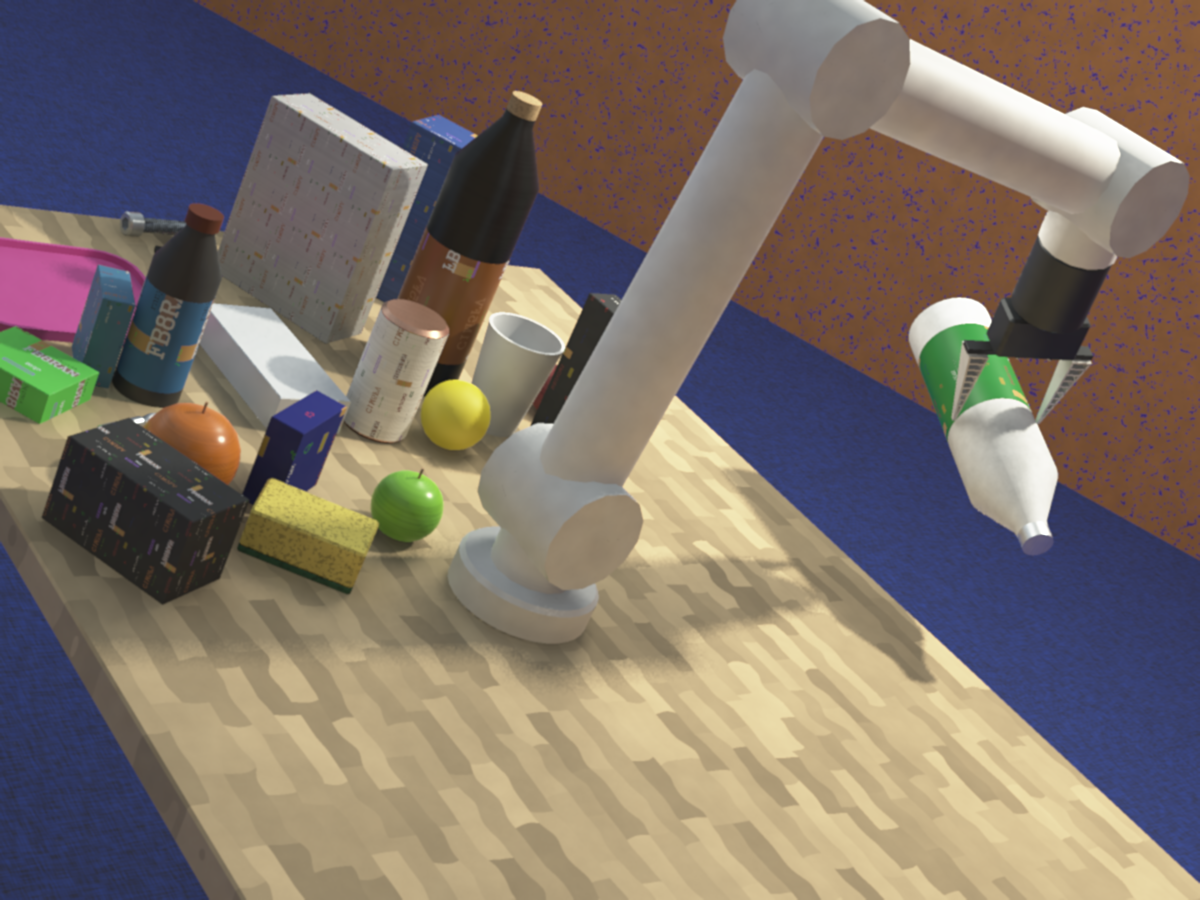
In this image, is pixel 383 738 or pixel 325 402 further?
pixel 325 402

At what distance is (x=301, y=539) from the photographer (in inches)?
55.10

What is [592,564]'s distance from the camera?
1.461 m

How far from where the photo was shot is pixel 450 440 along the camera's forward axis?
1.682 meters

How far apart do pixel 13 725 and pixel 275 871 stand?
1.266 meters

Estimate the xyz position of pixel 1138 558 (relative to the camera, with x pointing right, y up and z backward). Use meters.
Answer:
(1.338, -0.270, -4.445)

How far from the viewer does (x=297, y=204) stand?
1.784 meters

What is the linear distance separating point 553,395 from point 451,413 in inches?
4.93

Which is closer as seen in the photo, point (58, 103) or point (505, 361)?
point (505, 361)

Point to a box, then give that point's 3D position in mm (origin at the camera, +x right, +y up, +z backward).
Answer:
(144, 509), at (-329, -43, -1292)

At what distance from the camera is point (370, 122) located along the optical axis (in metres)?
4.975

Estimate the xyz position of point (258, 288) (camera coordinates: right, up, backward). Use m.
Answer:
(-0.349, 0.165, -1.827)

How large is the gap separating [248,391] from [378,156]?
28.1 cm

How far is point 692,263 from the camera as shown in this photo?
1.366m

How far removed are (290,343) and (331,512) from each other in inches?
11.80

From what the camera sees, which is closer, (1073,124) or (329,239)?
(1073,124)

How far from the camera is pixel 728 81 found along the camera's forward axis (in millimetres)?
4759

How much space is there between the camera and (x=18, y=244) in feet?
5.584
